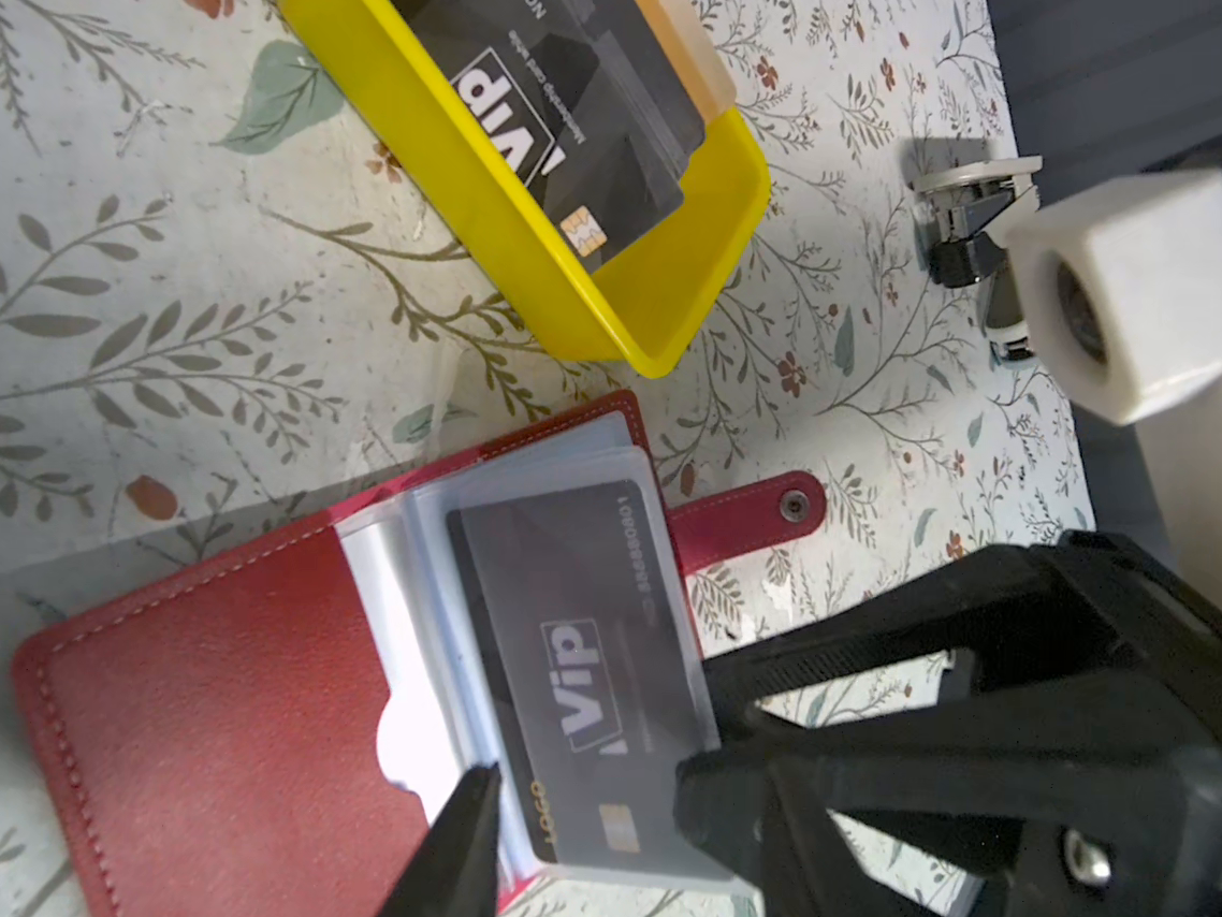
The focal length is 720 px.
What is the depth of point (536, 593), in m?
0.144
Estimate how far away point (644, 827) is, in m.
0.146
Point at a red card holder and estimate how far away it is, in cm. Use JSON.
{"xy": [201, 701], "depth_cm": 13.8}
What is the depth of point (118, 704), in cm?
12.9
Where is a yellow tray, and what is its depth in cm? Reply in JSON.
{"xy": [573, 299], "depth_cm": 17.5}
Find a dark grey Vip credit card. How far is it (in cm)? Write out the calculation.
Location: (573, 621)
Edges: (548, 494), (642, 871)
Span in pixels = sqrt((642 - 548)^2 + (871 - 494)^2) = 389 px
Physical span ≈ 7.7 cm
Distance from the camera = focal length * physical span / span in pixels = 720 * 7.7 / 389 = 14.3 cm
